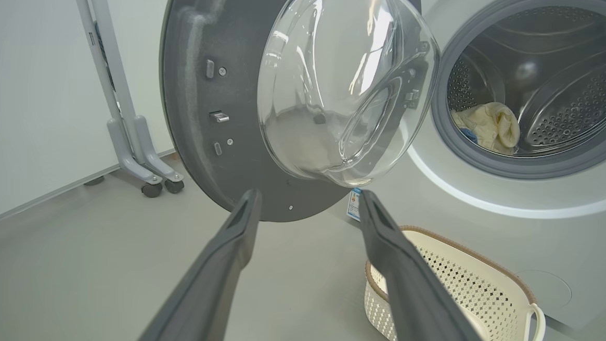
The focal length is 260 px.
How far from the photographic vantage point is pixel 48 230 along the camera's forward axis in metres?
0.75

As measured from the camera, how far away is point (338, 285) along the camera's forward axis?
0.63 m

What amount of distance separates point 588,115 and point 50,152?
62.38 inches

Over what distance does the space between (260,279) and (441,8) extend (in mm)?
703

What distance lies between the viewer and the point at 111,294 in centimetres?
59.3

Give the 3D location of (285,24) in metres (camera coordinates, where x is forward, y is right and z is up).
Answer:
(0.247, -0.018, 0.146)

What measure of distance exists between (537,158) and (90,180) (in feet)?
4.46

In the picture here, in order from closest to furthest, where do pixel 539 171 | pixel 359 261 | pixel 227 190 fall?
pixel 227 190 → pixel 539 171 → pixel 359 261

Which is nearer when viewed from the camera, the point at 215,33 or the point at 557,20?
the point at 215,33

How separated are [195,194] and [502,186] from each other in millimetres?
896

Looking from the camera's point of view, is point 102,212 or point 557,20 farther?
point 102,212

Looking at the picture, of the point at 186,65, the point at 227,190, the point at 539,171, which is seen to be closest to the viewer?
the point at 186,65

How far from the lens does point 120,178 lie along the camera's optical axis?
38.80 inches

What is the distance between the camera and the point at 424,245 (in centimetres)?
59.8

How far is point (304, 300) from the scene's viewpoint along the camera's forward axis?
1.954 feet

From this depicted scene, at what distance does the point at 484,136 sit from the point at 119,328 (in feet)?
3.04

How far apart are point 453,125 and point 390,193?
0.760 feet

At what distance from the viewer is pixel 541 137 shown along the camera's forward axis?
0.64m

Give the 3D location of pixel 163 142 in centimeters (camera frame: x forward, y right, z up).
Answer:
(108.3, -59.8, 11.9)

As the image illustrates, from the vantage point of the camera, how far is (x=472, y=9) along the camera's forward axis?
16.20 inches

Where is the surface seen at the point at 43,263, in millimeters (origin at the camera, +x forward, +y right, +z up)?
(657, -692, -249)

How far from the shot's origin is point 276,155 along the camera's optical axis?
318 mm

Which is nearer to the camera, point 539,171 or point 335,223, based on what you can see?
point 539,171
